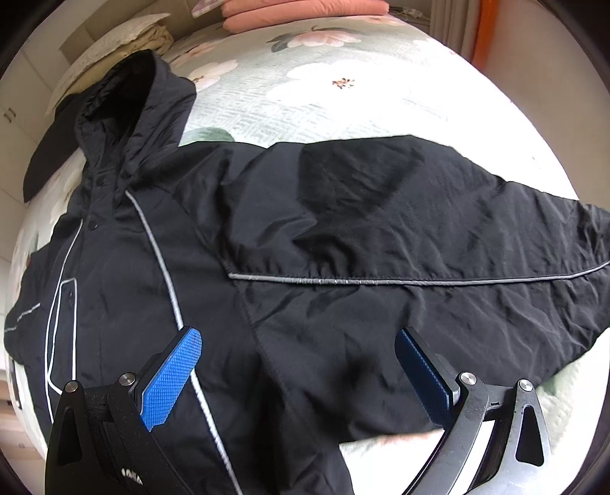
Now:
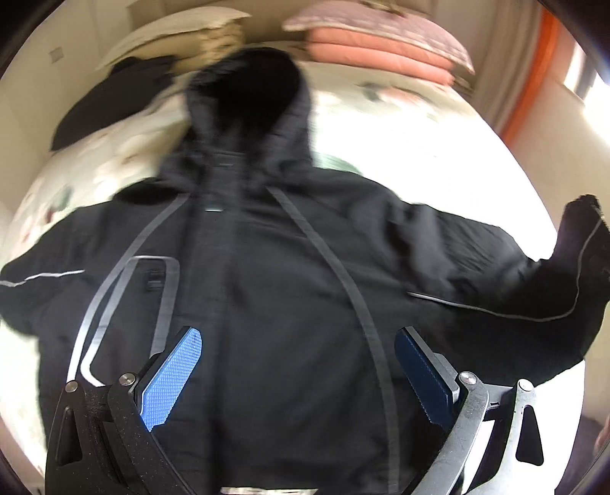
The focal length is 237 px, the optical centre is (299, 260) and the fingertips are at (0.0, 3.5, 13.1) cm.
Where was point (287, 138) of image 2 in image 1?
[147, 133]
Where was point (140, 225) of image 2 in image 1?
[63, 256]
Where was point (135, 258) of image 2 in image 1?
[61, 284]
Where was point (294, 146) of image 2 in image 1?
[161, 136]
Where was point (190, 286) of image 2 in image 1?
[82, 300]
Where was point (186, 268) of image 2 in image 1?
[80, 285]
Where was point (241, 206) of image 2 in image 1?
[112, 217]
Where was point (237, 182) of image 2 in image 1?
[110, 195]
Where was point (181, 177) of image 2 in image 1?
[79, 205]
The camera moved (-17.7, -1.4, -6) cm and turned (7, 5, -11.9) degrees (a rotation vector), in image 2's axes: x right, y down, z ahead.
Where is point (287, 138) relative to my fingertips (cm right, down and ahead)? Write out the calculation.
Match in image 1: (147, 133)
Lens distortion: too large to triangulate
Estimated depth ≈ 29.5 cm
Right of the camera ≈ -1.8 cm
Down from the camera ≈ -16.8 cm
From the fingertips = (right, down, depth) − fingertips = (-1.8, -16.8, 29.5) − (0.0, 3.5, 13.1) = (-1.8, -20.3, 16.4) cm
Between the fingers? no
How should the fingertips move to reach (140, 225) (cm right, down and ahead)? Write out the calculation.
Match in image 1: (63, 256)
Lens distortion: too large to triangulate
Estimated depth ≈ 26.2 cm
Right of the camera ≈ -21.4 cm
Down from the camera ≈ -4.7 cm
From the fingertips = (right, down, depth) − fingertips = (-21.4, -4.7, 26.2) − (0.0, 3.5, 13.1) = (-21.4, -8.2, 13.1) cm
Between the fingers? no
